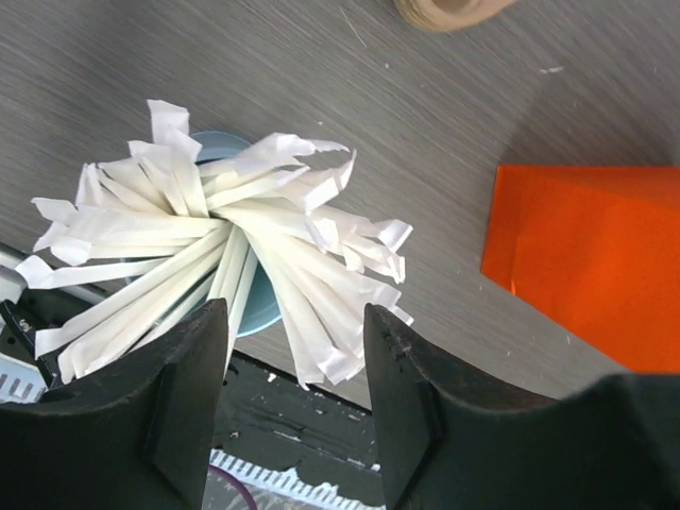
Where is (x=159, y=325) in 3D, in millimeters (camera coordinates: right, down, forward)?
(-87, 34, 215)

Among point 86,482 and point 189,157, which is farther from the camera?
point 189,157

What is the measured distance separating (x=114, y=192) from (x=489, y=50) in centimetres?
36.4

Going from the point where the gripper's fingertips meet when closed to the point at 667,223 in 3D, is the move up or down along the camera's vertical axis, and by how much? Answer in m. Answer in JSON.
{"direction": "up", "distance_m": 0.038}

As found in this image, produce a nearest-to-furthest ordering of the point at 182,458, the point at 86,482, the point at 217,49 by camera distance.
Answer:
the point at 86,482 → the point at 182,458 → the point at 217,49

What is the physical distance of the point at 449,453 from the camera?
65mm

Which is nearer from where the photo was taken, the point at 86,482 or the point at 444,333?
the point at 86,482

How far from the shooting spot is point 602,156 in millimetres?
480

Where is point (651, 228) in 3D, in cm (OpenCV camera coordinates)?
(19.4, -1.6, 30.2)

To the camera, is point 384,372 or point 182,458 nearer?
point 182,458

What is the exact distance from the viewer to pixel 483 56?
16.25 inches

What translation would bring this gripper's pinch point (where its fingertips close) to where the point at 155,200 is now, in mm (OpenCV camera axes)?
(-59, -41, 30)

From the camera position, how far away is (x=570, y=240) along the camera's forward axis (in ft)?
1.191

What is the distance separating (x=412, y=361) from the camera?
9.5cm

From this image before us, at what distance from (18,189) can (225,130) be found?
16.9 cm

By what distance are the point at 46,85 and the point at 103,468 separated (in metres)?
0.362

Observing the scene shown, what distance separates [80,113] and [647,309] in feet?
1.374

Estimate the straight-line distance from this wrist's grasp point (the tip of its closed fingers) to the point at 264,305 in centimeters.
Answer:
11.9

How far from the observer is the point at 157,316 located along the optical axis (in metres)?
0.209

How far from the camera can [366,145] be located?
0.407m

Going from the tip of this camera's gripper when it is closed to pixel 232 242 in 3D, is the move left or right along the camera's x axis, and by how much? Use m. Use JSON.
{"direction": "left", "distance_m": 0.037}

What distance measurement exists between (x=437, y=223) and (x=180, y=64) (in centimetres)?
26.8

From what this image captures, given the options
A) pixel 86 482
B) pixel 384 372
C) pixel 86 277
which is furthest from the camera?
pixel 86 277

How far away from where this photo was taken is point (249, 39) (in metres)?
0.355

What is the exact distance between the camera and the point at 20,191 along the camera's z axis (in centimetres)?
33.8

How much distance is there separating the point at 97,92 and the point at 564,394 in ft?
1.933

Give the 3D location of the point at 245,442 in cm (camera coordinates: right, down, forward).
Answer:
(-9.7, 19.3, 46.3)
